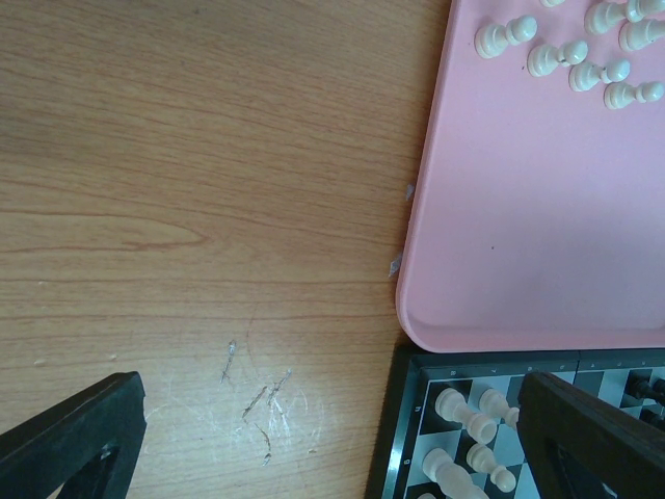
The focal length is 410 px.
To reach the board at x=411, y=430, the hand has to go right.
To center the pale pawn at x=493, y=41 on the tool axis, the gripper moves 8 cm to the right and 8 cm up.
To be level with the board at x=411, y=430, the gripper must still advance 9 cm.
The gap from the gripper tips to the pink tray at x=534, y=252 is around 21 cm.
The pale pawn at x=493, y=41 is at a depth of 20 cm.
